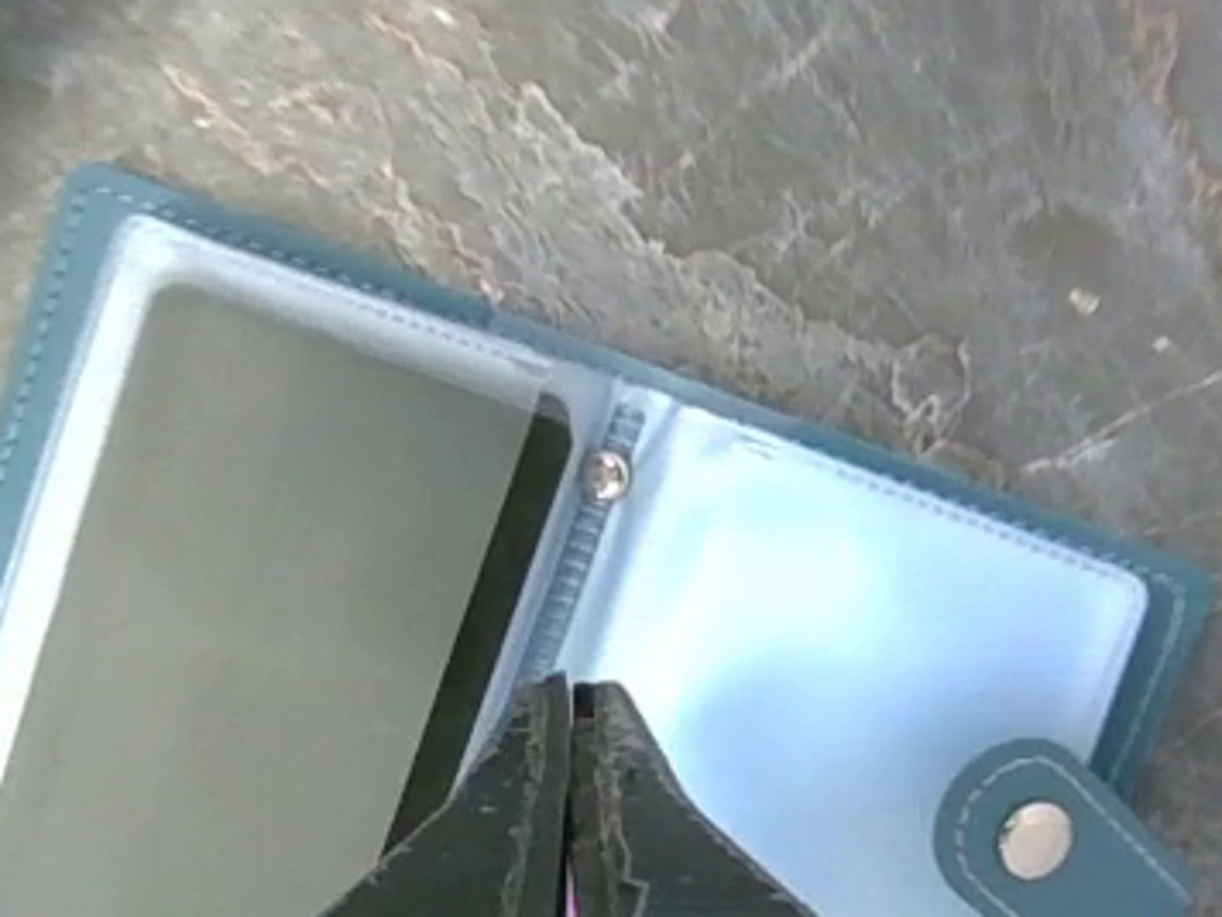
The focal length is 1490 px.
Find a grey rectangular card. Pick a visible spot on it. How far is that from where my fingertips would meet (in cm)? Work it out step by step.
Where the fingertips would meet: pixel (570, 712), depth ≈ 15.0 cm
Grey rectangular card: pixel (221, 609), depth ≈ 18.3 cm
Forward = object depth - fingertip depth = 18.3 - 15.0 = 3.3 cm
Right of the fingertips ≈ -4.3 cm
Down from the fingertips ≈ -0.9 cm
Total distance = √(forward² + right² + down²) = √(3.3² + (-4.3)² + (-0.9)²) = 5.5 cm
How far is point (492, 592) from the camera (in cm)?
18.6
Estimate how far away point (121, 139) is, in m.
0.20
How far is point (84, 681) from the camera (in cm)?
18.3
